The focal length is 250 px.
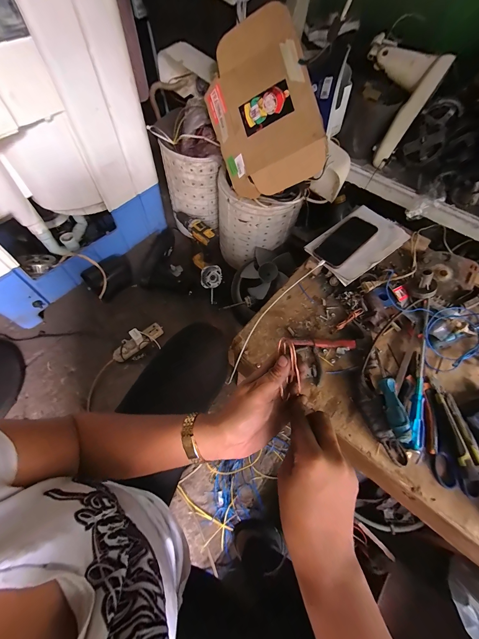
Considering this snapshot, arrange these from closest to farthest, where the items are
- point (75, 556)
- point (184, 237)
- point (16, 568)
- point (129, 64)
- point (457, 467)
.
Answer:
1. point (16, 568)
2. point (75, 556)
3. point (457, 467)
4. point (129, 64)
5. point (184, 237)

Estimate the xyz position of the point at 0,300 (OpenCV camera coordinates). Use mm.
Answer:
(-725, -57, 759)

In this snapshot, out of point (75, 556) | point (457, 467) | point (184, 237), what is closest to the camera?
point (75, 556)

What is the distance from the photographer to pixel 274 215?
2.487 feet

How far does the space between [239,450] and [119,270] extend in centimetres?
90.2

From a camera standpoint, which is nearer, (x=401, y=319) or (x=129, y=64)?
(x=401, y=319)

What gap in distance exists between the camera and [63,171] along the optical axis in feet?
2.378

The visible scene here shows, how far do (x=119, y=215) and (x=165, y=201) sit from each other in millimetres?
217

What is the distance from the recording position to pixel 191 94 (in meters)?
0.846

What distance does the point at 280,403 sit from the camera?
29.2 centimetres

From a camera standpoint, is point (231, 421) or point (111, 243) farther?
point (111, 243)

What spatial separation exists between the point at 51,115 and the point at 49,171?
6.26 inches

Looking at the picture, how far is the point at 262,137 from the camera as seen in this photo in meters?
0.636

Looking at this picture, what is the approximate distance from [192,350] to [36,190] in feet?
2.304

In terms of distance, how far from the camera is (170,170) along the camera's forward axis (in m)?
0.872

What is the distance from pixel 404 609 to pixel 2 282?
1251mm

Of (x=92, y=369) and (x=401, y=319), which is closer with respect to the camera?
(x=401, y=319)

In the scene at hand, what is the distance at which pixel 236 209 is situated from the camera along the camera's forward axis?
0.771 m

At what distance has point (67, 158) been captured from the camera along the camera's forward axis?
2.296ft

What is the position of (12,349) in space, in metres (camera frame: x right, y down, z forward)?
(-0.756, 0.098, 0.832)

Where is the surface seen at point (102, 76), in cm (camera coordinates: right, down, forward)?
(-34.5, -61.2, 62.8)

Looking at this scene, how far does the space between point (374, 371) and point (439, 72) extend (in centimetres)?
74.5

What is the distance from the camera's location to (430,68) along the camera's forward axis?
62.4 cm
